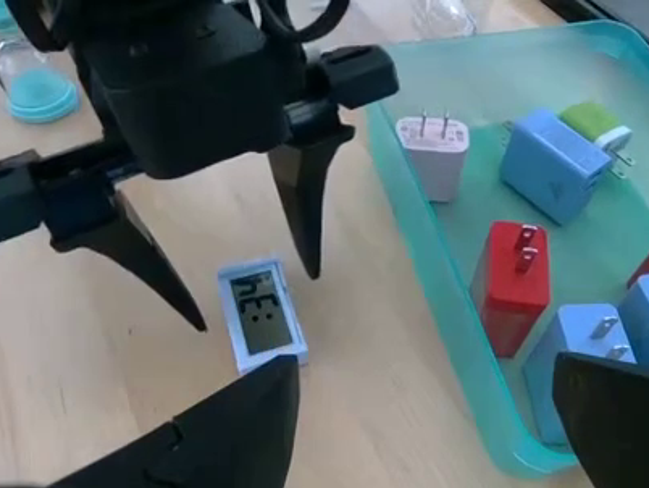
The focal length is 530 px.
<question>How much distance separates the camera from the blue block @ 556,164?</question>
<answer>30.5 cm</answer>
<question>Tell me the width of the blue block @ 556,164 in the real world.</question>
<answer>5.8 cm</answer>
